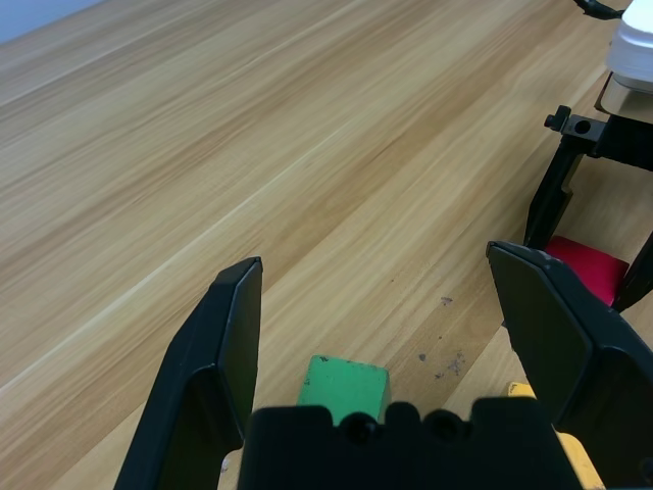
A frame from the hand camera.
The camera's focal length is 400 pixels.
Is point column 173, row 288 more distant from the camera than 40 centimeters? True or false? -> False.
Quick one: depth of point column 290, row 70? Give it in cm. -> That's 43.7 centimeters.
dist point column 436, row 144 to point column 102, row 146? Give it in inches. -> approx 12.3 inches
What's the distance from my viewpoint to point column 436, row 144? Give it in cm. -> About 34.9 centimeters.
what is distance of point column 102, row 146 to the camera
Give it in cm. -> Maybe 38.5 centimeters.
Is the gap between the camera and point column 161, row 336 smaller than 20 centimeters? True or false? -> False.
